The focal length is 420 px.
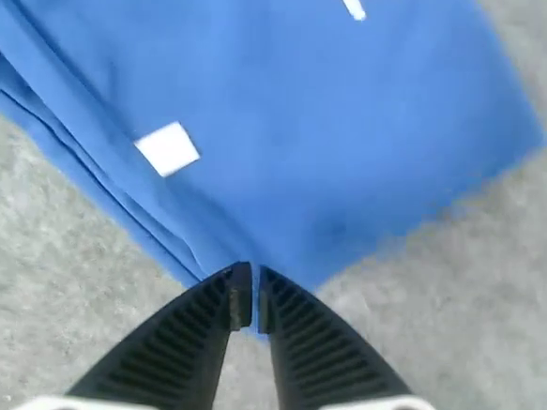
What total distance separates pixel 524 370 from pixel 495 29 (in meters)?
0.163

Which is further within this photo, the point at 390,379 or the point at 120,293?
the point at 120,293

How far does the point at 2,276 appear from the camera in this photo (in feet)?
0.578

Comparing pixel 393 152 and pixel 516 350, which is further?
pixel 516 350

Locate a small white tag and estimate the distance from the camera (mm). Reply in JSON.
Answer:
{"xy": [166, 148], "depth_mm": 163}

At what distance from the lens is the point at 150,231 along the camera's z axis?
17.4 cm

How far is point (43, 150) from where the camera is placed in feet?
0.527

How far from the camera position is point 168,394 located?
0.082 meters

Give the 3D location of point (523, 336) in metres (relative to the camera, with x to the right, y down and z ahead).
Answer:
(0.121, 0.064, 0.203)

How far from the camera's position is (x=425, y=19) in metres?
0.154

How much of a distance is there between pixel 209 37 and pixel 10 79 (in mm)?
72

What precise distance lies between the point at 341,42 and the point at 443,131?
54mm

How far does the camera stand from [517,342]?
0.204 meters

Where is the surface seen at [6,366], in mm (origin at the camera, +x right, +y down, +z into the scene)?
(-118, 71, 188)

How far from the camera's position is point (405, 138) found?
6.59 inches

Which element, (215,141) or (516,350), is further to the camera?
(516,350)

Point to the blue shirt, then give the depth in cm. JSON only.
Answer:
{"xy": [300, 122], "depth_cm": 16.3}

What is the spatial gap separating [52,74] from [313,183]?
0.340 ft

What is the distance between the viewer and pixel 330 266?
0.605 ft
